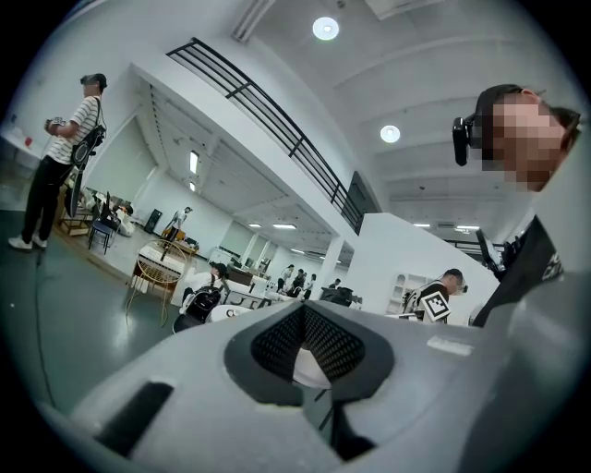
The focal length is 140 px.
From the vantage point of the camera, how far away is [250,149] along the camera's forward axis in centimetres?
191.3

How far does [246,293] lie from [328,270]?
2038 millimetres

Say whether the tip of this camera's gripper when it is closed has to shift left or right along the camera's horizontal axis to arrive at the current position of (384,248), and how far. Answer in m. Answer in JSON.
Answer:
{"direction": "right", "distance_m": 2.279}

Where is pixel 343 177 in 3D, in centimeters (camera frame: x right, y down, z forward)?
(128.3, -173.3, 410.0)

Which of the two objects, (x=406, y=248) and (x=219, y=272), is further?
(x=406, y=248)

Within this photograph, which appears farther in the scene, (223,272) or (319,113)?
(319,113)

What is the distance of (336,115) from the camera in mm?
3255

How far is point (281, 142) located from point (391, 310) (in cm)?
437.1

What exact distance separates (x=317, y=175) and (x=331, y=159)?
36.41 inches

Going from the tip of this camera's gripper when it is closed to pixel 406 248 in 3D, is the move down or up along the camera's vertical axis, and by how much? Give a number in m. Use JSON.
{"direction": "down", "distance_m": 0.356}

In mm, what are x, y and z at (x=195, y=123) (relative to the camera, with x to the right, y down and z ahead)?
(-2043, -2112, 1865)

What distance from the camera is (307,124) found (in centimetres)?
298.5

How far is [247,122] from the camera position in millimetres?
1788

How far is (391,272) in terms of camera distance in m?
3.12

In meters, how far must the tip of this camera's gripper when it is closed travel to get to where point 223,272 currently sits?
2.07

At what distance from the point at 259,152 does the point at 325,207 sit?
1787 mm

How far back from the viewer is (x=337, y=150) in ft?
12.51

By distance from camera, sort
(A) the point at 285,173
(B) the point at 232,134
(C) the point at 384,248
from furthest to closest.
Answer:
(C) the point at 384,248 → (A) the point at 285,173 → (B) the point at 232,134

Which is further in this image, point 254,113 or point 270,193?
point 270,193

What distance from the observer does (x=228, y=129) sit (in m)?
1.65

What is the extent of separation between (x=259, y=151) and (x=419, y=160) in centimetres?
524.0

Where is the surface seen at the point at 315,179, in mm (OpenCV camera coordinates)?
(320, -1280, 3198)

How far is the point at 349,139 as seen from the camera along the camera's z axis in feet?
12.19

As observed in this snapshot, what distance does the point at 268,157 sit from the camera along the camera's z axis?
2.12 metres

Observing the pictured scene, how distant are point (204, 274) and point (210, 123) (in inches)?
86.31

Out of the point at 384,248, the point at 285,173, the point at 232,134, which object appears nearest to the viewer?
the point at 232,134

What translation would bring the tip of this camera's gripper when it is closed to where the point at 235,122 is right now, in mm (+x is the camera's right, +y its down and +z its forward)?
(-1016, -1751, 1575)
